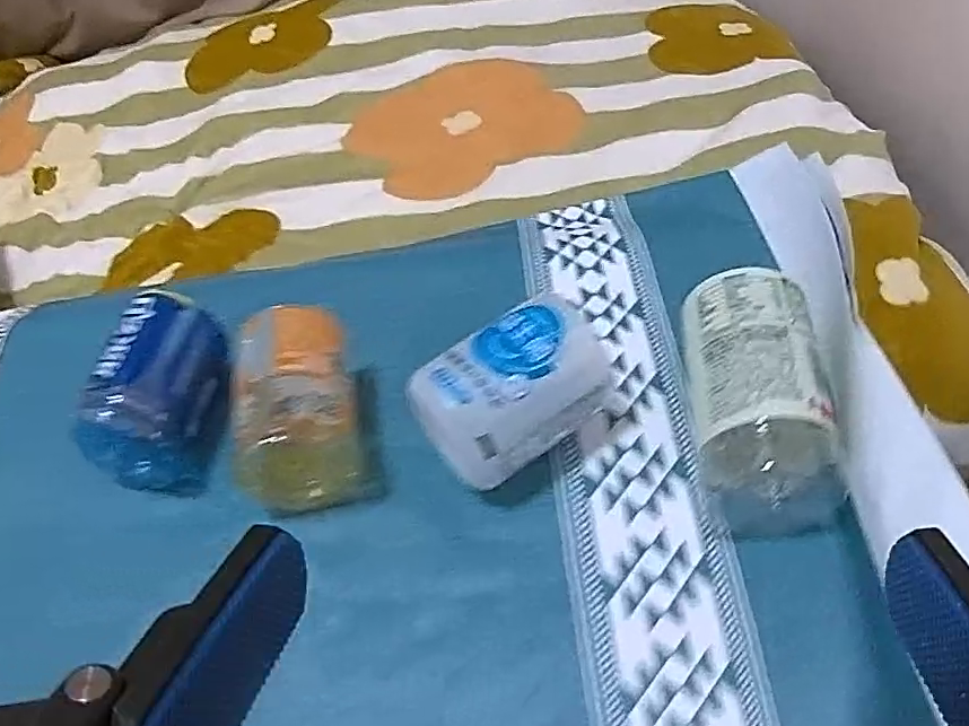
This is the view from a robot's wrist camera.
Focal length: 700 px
the blue label at [516, 346] width across:
1.5 in
closer to camera (the blue label at [516, 346] vs the flowered bedspread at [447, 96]):
the blue label
